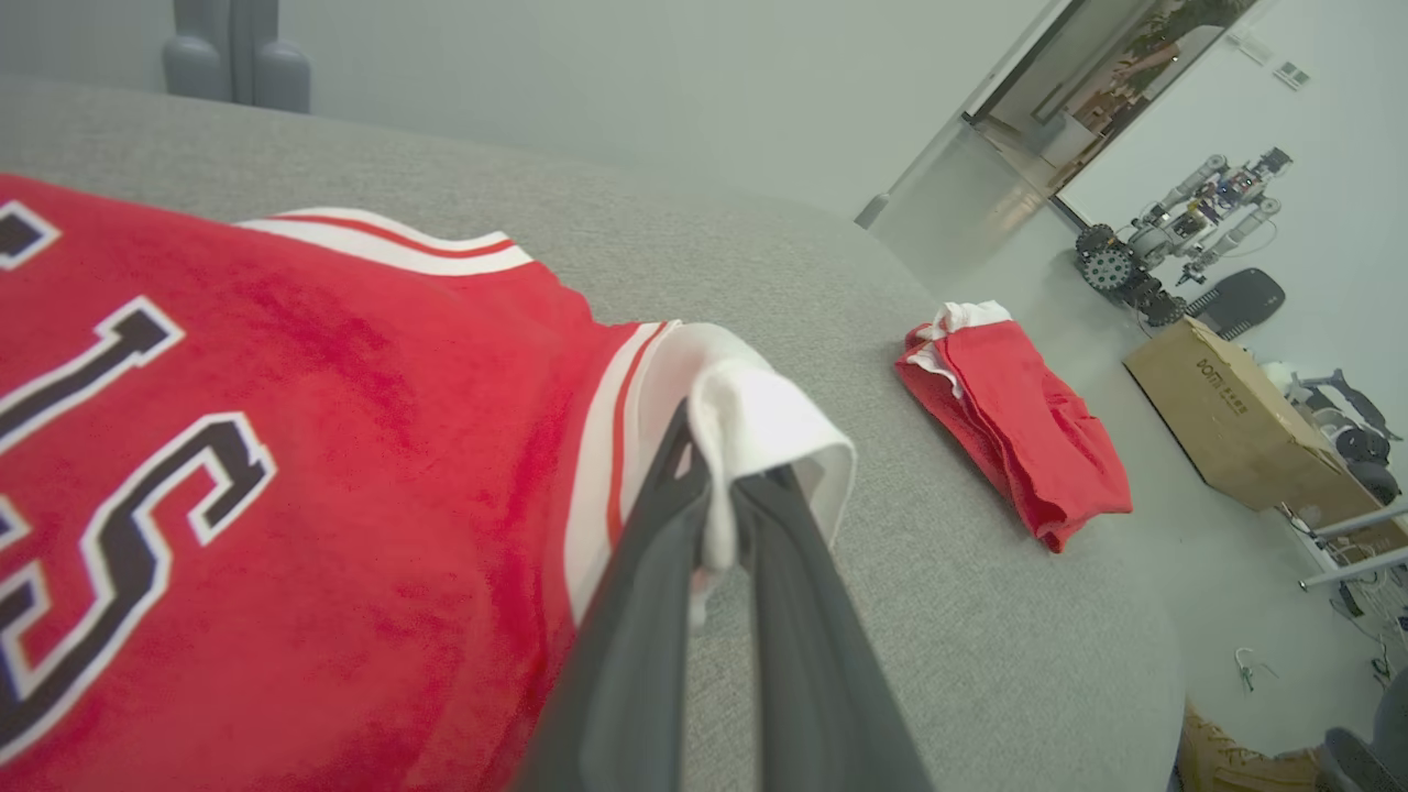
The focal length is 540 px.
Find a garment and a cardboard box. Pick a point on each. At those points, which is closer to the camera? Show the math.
Garment: at (1038, 447), depth ~ 32.6 cm
Cardboard box: at (1263, 458), depth ~ 103.2 cm
Depths: 32.6 < 103.2
Closer: garment
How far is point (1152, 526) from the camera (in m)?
0.997
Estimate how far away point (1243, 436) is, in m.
1.070
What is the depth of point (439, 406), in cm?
17.8
